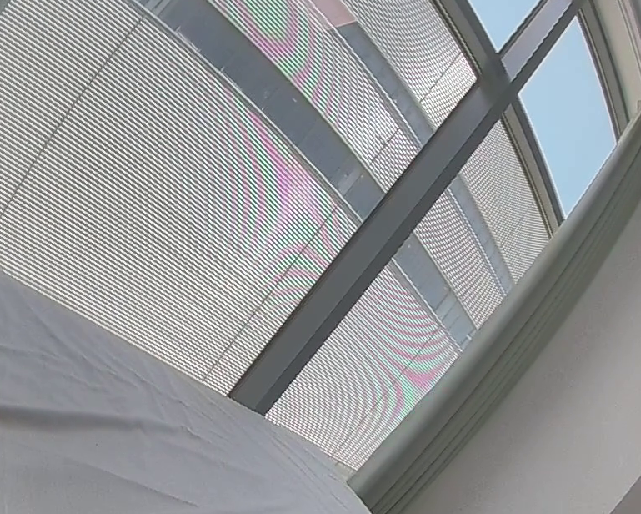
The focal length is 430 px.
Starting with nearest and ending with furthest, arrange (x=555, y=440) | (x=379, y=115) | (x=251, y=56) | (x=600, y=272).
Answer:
(x=251, y=56)
(x=379, y=115)
(x=555, y=440)
(x=600, y=272)

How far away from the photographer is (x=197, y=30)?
1165 mm

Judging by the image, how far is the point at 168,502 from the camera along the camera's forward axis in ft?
1.684

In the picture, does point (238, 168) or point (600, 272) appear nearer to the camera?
point (238, 168)

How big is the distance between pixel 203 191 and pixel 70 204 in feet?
1.265

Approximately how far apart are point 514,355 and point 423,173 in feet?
3.312

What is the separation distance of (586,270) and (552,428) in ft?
2.783

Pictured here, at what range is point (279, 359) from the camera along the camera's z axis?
5.014 feet

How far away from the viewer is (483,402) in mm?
2030

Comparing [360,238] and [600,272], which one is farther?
[600,272]

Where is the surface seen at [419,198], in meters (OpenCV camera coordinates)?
(0.356, -0.217, 1.638)

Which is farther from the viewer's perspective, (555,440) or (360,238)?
(555,440)

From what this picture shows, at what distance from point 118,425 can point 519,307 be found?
1866 mm

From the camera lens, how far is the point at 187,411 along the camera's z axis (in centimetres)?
92.8

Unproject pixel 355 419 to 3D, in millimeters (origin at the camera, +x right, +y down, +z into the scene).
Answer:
(168, 680, 1791)

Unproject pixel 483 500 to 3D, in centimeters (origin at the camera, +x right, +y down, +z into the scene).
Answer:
(84.3, 109.1, 184.3)

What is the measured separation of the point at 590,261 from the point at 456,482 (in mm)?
1350

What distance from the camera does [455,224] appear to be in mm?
1821

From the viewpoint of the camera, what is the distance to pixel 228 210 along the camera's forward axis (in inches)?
53.20

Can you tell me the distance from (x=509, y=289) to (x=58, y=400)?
207.4 cm

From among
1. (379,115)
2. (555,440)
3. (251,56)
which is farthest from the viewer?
(555,440)

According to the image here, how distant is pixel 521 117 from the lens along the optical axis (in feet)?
6.340

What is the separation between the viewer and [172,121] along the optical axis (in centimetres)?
118.4
